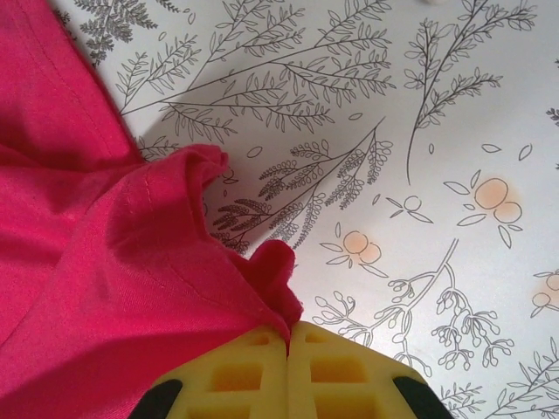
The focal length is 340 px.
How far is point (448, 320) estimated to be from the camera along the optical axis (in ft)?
0.48

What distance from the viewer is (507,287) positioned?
5.46 inches

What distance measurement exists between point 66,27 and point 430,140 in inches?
7.28

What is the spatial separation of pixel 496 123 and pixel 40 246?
0.22 meters

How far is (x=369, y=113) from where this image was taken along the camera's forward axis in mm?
143

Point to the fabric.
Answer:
(106, 279)

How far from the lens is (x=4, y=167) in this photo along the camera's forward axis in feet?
0.55

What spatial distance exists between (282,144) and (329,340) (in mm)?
96

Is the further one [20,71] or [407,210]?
[20,71]

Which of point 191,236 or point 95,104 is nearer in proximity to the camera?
point 191,236

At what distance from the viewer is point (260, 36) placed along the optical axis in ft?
0.49

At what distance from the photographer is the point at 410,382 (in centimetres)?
6.1

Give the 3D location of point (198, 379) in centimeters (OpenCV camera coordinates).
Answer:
(-1.6, 3.2, 6.3)

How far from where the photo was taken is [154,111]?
0.546 feet

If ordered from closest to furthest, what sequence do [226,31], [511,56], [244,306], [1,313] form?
[244,306], [511,56], [226,31], [1,313]

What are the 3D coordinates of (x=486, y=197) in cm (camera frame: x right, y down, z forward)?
(8.2, -0.5, 13.6)

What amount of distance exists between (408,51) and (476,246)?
0.276 feet

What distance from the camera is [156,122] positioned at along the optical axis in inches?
6.56
